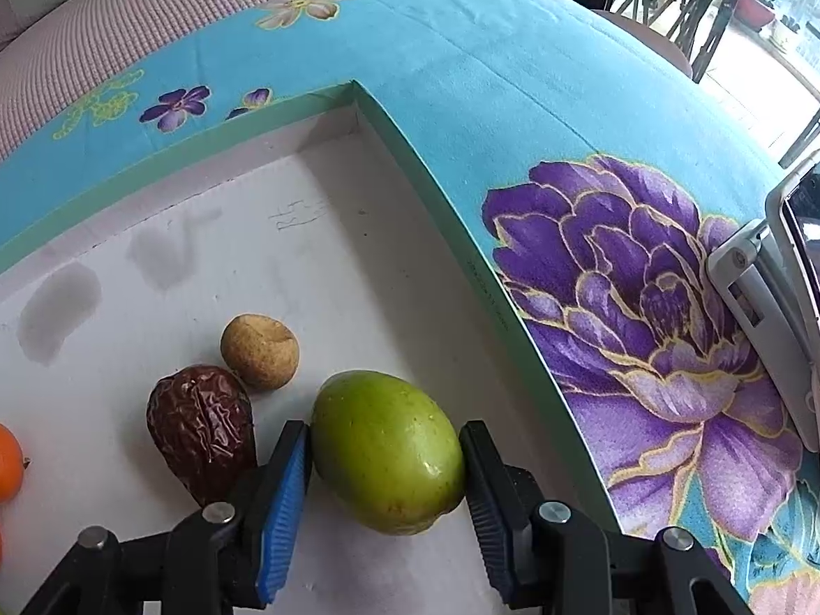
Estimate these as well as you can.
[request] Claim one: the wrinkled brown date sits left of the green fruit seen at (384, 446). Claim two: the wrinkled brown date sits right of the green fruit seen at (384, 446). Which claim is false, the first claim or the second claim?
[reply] The second claim
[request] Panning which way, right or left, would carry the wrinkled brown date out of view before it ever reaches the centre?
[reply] Right
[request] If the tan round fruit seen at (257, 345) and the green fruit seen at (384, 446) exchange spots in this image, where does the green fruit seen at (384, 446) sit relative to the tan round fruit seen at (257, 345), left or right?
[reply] Left
